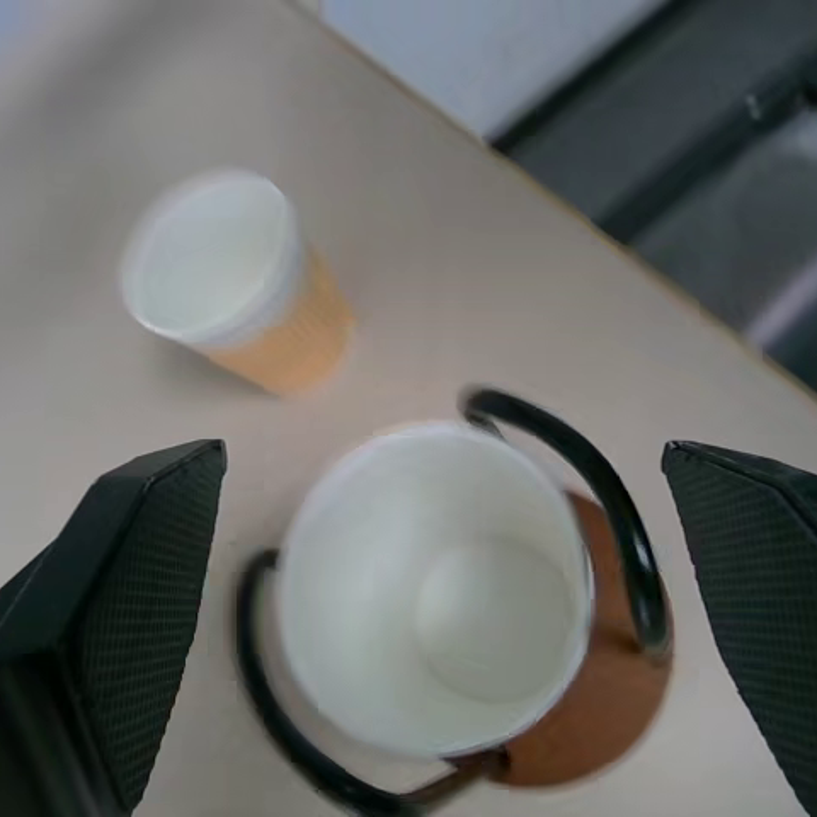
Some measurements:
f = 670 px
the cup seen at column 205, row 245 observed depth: 26.6 centimetres.
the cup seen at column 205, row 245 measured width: 6.8 centimetres.
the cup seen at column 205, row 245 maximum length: 10.4 centimetres.
